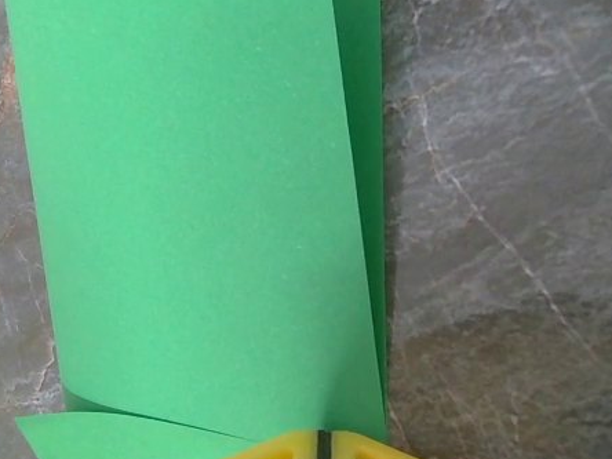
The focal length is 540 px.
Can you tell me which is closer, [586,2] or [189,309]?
[586,2]

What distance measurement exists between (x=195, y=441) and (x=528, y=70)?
3.67 inches

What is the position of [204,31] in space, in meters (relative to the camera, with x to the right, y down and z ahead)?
(-0.017, -0.034, 0.095)

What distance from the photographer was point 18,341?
6.39 inches

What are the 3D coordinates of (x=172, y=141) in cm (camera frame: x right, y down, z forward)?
(-2.5, -1.6, 10.3)

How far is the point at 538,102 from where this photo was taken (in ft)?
0.221

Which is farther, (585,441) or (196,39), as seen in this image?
(196,39)

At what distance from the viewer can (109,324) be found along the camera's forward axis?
4.90 inches

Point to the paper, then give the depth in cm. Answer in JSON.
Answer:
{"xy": [186, 177], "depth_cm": 10.2}

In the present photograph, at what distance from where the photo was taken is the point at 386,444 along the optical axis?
0.284 feet

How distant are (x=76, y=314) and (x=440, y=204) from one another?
98mm

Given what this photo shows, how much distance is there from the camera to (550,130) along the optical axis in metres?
0.067

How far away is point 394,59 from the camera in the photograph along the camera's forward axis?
0.079 metres

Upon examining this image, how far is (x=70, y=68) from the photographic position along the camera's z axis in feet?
0.394

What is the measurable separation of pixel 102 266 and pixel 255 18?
0.066 m

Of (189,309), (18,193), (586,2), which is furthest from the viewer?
(18,193)

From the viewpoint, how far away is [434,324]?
0.259ft

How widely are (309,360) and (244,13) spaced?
5.8cm
